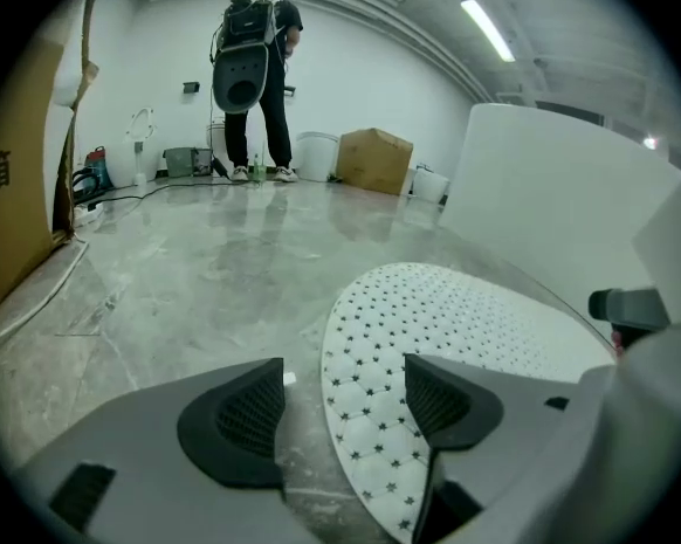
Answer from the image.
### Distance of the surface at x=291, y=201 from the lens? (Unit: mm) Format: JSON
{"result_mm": 584}

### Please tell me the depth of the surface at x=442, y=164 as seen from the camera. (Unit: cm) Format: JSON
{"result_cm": 284.2}

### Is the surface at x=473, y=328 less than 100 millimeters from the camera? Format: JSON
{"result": false}

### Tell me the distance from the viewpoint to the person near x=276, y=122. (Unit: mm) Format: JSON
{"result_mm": 917}

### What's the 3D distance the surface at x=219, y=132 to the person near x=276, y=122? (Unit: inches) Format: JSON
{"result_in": 20.6}

